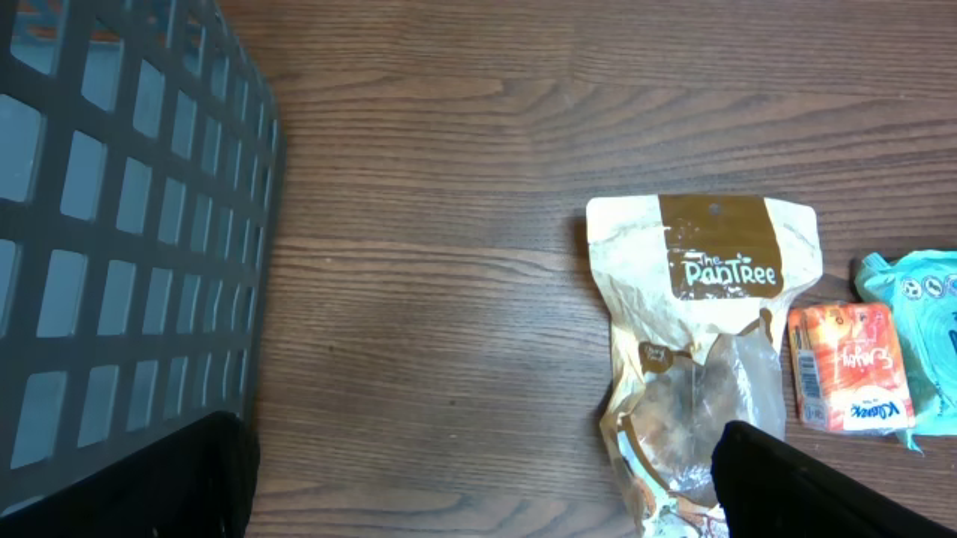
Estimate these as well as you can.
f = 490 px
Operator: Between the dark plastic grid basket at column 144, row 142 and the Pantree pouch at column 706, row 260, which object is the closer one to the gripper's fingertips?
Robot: the dark plastic grid basket
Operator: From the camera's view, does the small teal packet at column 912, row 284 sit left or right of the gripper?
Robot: right
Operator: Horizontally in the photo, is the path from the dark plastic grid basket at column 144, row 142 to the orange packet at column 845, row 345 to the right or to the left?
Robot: right
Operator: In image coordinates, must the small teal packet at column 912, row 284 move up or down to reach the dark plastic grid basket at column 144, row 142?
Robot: up
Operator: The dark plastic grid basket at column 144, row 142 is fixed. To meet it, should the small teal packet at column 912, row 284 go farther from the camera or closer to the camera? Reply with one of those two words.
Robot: closer
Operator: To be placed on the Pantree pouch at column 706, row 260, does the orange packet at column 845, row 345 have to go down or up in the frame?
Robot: up
